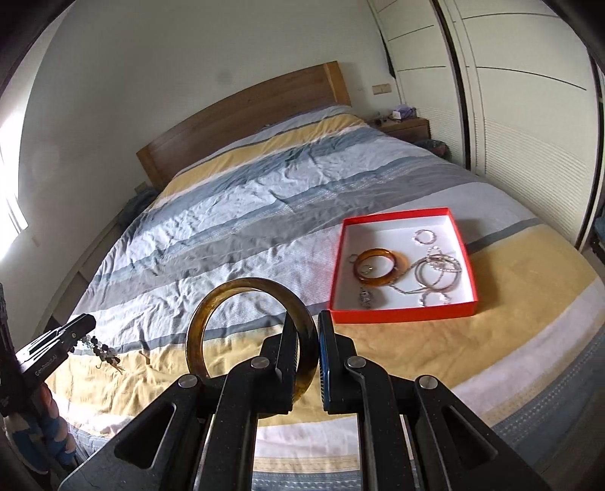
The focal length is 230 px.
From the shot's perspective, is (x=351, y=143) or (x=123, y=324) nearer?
(x=123, y=324)

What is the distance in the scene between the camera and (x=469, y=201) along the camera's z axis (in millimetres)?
411

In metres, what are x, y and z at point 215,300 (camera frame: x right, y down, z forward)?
(-0.052, 0.024, 0.123)

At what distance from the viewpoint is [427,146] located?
138.8cm

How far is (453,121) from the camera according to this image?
111.0cm

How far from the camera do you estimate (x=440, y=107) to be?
116.2 cm

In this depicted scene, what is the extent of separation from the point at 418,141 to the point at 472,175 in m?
1.231

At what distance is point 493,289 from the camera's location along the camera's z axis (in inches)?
10.15

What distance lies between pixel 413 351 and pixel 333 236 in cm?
27.9

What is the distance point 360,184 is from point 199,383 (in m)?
0.638

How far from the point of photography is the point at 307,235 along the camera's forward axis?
0.498 m

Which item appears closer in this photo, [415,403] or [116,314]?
[415,403]

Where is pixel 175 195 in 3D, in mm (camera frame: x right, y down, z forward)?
(-896, -421, 1353)

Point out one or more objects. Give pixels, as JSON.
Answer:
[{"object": "brown bangle", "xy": [212, 314]}, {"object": "amber bangle", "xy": [380, 266]}]

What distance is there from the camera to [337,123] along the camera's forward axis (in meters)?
1.279

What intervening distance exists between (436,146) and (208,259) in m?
1.613

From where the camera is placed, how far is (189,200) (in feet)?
3.721

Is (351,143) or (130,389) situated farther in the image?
(351,143)
